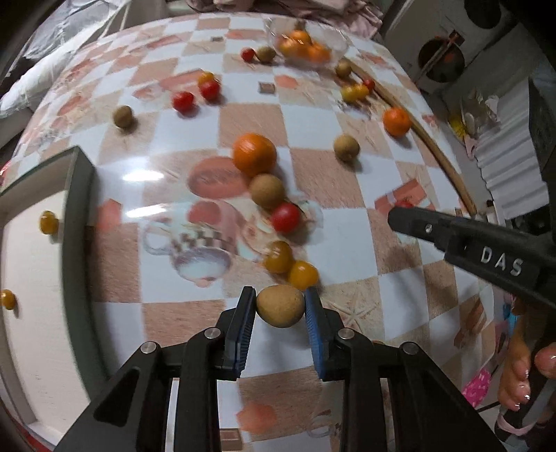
the red tomato at pixel 286,217 depth (inches) = 5.9
the red tomato at pixel 286,217 breadth (inches) = 0.9
the yellow tomato at pixel 304,275 ↔ the red tomato at pixel 286,217 distance (inches) = 1.7
the yellow tomato at pixel 304,275 camera depth (inches) = 5.7
